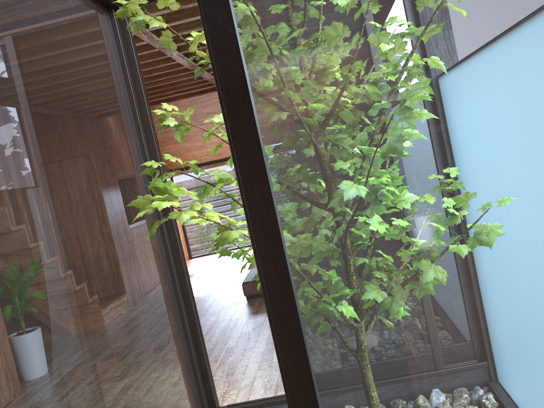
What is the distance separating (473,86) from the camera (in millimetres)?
891

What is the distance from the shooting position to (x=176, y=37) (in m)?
4.11

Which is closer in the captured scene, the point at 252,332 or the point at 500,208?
the point at 500,208

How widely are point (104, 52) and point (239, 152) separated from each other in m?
2.11

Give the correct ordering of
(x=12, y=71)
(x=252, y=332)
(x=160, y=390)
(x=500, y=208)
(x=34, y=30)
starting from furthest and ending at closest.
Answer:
(x=252, y=332) > (x=160, y=390) > (x=34, y=30) > (x=12, y=71) > (x=500, y=208)

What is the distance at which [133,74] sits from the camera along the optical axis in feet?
9.87

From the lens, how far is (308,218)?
0.93 meters

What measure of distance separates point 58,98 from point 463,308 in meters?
1.77

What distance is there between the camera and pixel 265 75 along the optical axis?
0.92 metres

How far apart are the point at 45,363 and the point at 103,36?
1.72 meters

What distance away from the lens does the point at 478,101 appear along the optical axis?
2.93 ft

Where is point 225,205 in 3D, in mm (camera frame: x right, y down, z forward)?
(-790, 31, 9498)

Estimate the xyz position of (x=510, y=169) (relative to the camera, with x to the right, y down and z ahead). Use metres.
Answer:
(0.39, -0.06, 0.90)

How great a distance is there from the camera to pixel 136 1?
6.56 feet

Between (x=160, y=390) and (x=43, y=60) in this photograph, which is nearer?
(x=43, y=60)

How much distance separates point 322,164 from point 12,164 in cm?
121

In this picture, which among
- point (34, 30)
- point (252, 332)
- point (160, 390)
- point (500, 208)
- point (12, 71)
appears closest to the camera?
point (500, 208)

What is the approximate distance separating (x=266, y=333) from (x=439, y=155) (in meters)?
3.66

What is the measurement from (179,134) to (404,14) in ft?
5.72

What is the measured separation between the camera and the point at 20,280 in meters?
1.66

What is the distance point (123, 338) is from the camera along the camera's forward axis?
228cm

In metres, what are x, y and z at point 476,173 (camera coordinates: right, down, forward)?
(0.33, -0.05, 0.90)

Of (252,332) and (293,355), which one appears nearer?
(293,355)
